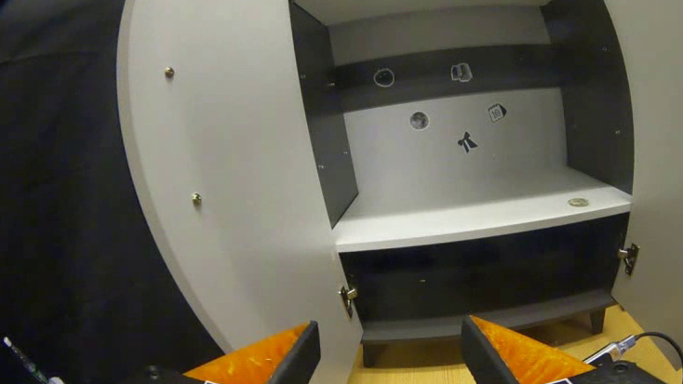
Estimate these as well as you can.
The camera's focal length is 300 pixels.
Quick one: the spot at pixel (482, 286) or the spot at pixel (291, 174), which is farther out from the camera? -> The spot at pixel (482, 286)
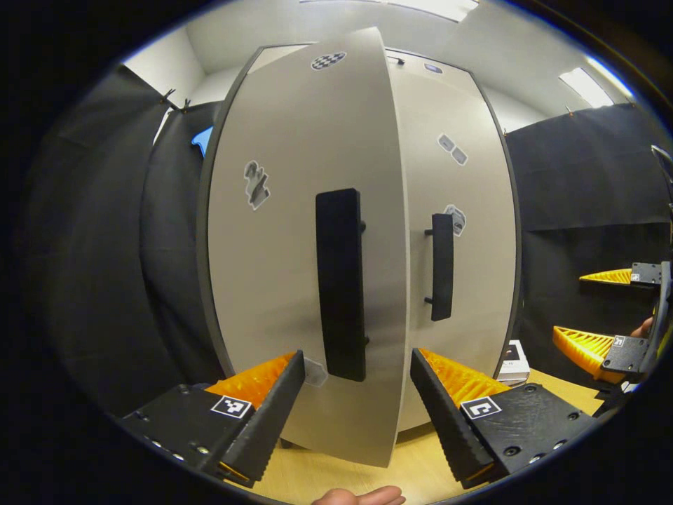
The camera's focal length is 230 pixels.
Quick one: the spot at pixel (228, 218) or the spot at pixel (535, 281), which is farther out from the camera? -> The spot at pixel (535, 281)
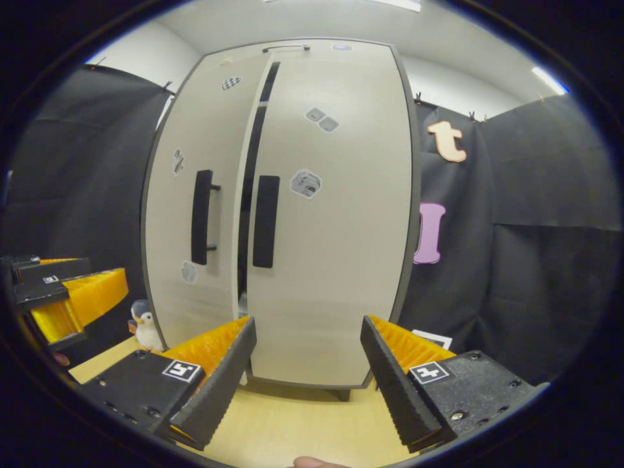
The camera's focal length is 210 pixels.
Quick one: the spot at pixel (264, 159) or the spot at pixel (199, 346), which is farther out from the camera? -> The spot at pixel (264, 159)
